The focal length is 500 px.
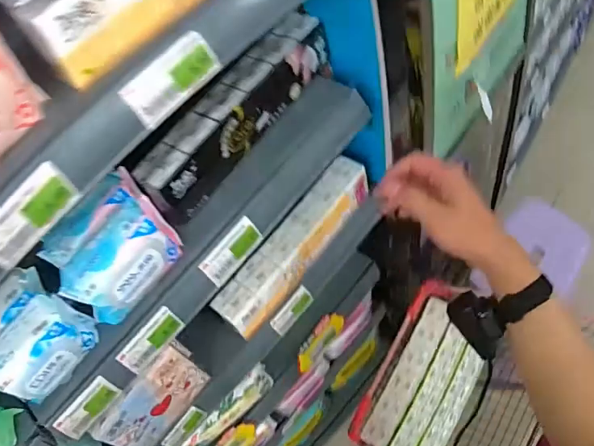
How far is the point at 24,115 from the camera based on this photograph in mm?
319

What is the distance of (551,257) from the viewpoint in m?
1.127

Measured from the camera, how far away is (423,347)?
2.960ft

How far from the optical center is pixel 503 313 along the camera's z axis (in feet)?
1.450

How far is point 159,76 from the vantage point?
0.356 meters

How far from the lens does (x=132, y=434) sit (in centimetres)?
58.9

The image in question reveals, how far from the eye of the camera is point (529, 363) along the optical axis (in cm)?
42.0
